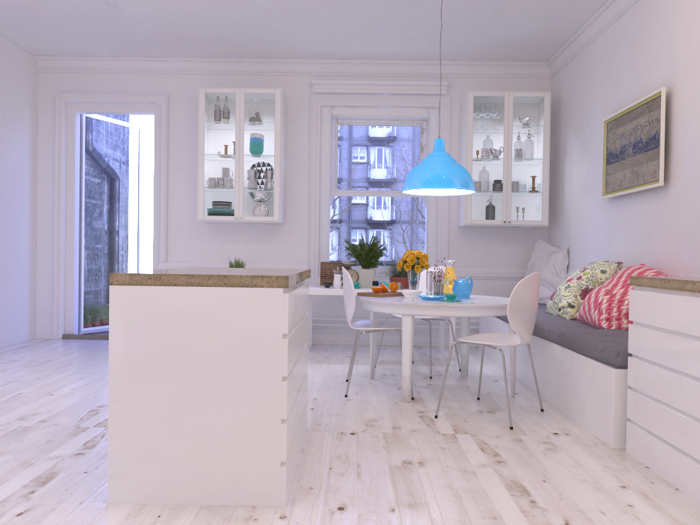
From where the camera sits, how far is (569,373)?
367 cm

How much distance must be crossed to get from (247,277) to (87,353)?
402 cm

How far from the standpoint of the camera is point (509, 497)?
2.41 meters

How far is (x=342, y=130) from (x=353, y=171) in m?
0.44

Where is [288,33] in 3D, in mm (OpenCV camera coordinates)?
(-565, -2083, 5724)

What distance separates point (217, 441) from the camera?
7.50 ft

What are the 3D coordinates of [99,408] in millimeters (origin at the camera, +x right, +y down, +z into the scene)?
(-1470, 857, 3681)

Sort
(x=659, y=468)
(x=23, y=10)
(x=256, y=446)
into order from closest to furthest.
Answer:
(x=256, y=446)
(x=659, y=468)
(x=23, y=10)

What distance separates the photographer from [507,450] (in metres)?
3.01

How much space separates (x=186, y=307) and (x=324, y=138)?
454 centimetres

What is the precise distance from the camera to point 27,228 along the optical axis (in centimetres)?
639

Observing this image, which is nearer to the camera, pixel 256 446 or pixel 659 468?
pixel 256 446

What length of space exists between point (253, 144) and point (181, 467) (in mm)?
4311

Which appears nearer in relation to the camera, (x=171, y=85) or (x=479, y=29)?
(x=479, y=29)

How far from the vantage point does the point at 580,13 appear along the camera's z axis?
5.15 meters

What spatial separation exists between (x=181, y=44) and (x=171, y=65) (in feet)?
1.72

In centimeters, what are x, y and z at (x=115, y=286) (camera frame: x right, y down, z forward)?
(-85, 9, 228)

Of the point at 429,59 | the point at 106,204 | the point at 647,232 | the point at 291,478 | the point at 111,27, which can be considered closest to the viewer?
the point at 291,478

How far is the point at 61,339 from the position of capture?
21.4 feet

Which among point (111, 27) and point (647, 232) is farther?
point (111, 27)

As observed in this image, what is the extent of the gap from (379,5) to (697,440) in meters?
3.97

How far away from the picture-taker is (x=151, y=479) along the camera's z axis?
90.1 inches

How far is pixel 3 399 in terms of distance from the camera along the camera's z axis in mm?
3853
